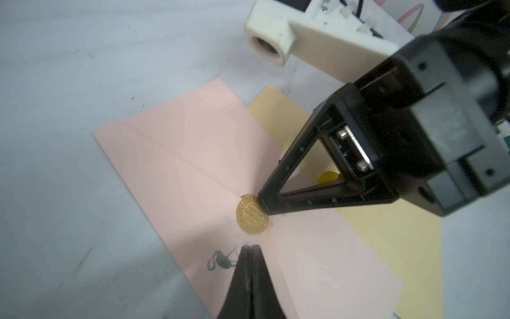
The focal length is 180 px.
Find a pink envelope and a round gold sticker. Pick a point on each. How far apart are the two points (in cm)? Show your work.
Pink envelope: pixel (192, 154), depth ≈ 13.5 cm
Round gold sticker: pixel (252, 218), depth ≈ 12.8 cm
Gap across the image ≈ 6.3 cm
Depth gap = 13.5 − 12.8 = 0.7 cm
Straight-line distance = √(gap across the image² + depth gap²) = √(6.3² + 0.7²) = 6.3 cm
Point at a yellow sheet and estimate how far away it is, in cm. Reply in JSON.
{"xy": [411, 255], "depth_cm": 15.5}
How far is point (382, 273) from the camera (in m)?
0.140
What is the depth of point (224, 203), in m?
0.127
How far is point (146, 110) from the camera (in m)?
0.140
